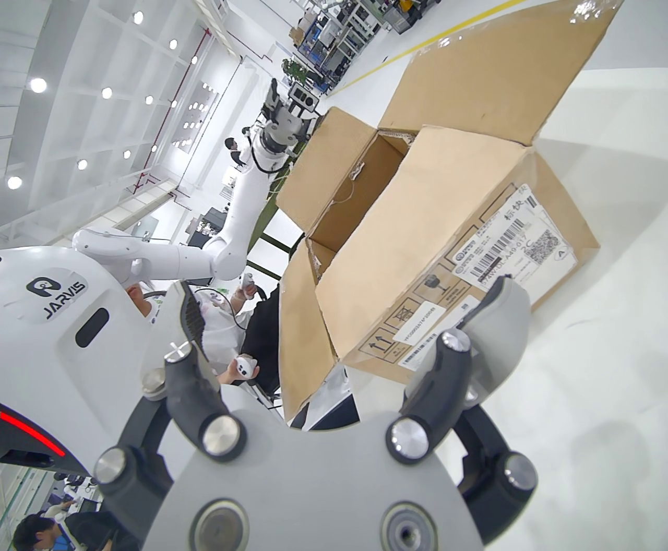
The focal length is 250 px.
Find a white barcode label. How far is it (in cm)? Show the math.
Pixel: (520, 243)
Edges: (484, 289), (552, 221)
Size in the image = sqrt((552 - 484)**2 + (289 - 221)**2) = 96 px
Physical size ~ 7.8 cm
Depth = focal length * physical size / size in the image = 250 * 7.8 / 96 = 20.3 cm
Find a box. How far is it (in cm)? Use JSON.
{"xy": [411, 213], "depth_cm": 23.4}
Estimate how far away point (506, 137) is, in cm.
17.4
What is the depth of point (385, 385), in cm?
38.1
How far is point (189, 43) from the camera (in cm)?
523.7
